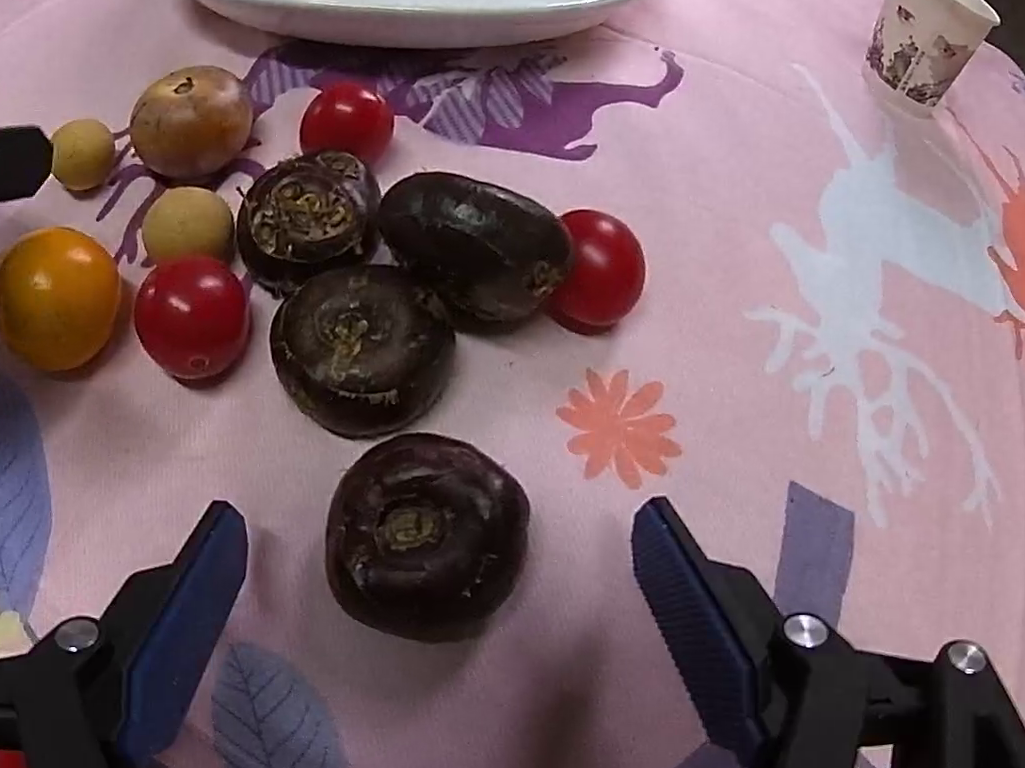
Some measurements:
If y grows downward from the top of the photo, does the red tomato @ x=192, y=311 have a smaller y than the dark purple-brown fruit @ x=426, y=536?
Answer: yes
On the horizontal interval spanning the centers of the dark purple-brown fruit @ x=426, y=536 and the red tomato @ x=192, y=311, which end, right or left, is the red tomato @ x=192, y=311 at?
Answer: left
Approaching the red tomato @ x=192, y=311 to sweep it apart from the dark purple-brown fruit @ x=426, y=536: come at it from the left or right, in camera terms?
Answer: right
